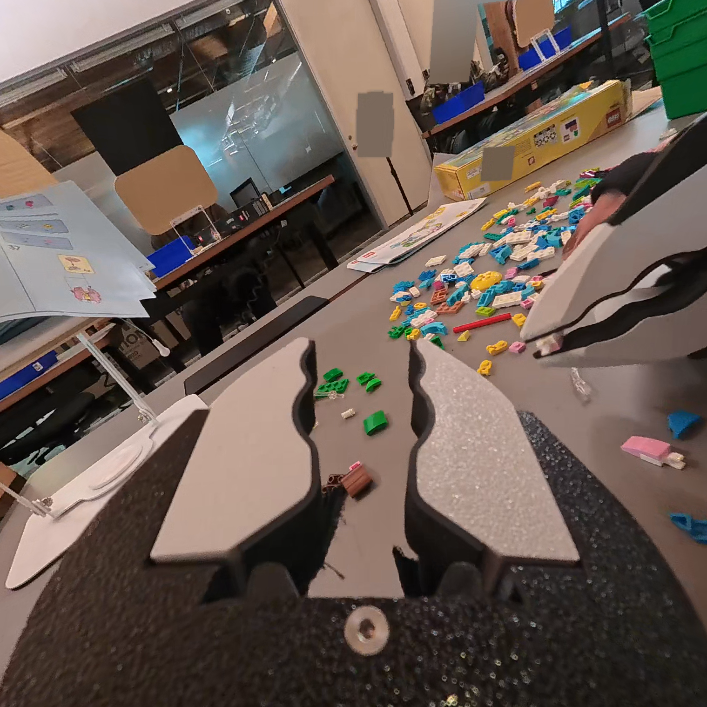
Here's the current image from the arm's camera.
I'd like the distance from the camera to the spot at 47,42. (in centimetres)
293.7
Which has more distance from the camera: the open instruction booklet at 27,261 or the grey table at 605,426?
open instruction booklet
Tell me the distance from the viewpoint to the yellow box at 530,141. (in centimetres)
59.9
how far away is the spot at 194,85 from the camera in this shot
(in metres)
3.437
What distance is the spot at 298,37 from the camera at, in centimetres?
358.7
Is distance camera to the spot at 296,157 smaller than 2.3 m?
nope
